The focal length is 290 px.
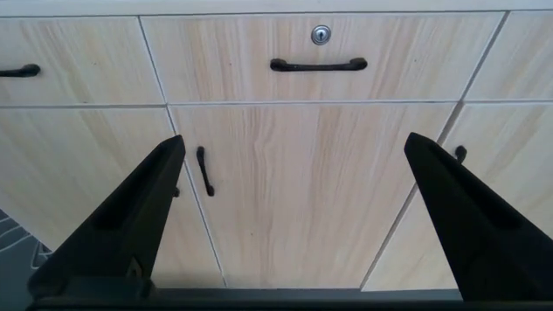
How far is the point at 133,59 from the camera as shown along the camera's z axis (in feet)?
1.130

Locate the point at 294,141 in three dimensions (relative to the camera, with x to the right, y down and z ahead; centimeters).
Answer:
(3.0, -2.1, 46.6)

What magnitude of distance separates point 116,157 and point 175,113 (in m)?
0.160

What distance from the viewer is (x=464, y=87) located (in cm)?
40.5

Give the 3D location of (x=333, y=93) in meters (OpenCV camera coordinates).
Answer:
(0.078, -0.085, 0.397)

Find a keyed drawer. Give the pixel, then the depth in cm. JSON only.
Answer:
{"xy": [321, 35], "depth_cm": 33.0}

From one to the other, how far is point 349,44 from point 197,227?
52.8cm

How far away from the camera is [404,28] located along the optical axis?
32.9cm

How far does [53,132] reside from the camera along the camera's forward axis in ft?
1.437

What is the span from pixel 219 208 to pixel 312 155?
0.794 feet

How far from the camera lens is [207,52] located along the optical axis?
340mm

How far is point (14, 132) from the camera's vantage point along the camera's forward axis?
439mm

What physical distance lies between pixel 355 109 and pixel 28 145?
522 mm

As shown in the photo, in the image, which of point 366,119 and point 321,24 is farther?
point 366,119

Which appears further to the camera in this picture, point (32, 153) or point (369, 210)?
point (369, 210)

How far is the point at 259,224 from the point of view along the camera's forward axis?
0.669 m

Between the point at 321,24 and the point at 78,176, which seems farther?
the point at 78,176

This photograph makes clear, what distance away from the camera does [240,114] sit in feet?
1.361
